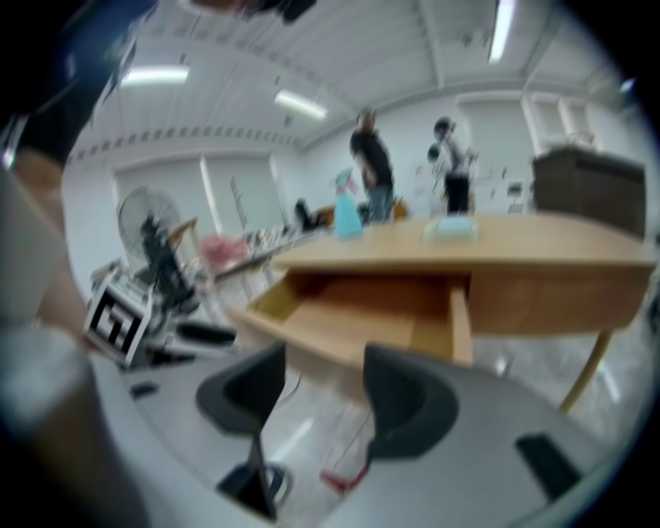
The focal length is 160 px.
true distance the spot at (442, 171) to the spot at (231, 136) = 3.7 m
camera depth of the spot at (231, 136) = 2.3 m
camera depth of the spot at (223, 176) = 2.5 m
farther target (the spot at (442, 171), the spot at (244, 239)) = the spot at (244, 239)
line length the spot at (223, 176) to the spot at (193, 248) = 1.5 m
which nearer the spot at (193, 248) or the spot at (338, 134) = the spot at (193, 248)
